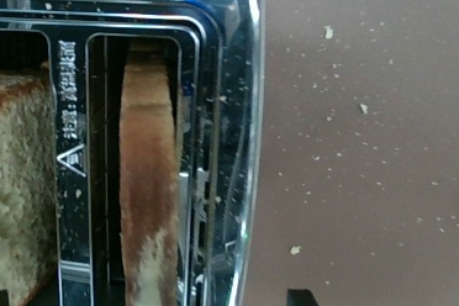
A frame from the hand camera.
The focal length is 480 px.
For a narrow frame that holds only half the photo, right or left, which half should go in so the slice located at (148, 154) is excluded? Answer: Right
One statement says the slice located at (148, 154) is right of the image centre; another says it is left. Which should be accepted, the second or the first? Answer: The second
